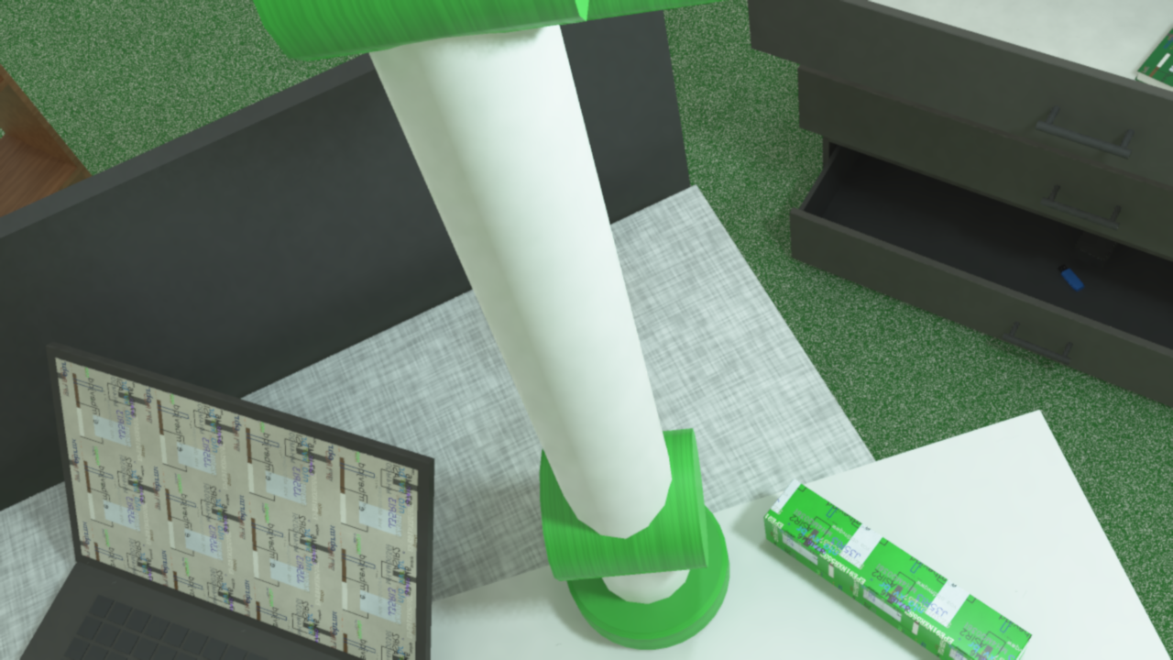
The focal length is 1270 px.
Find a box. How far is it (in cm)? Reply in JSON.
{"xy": [890, 580], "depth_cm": 91.9}
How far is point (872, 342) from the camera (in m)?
2.057
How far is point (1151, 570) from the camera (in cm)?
180.2
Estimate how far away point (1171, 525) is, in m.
1.829
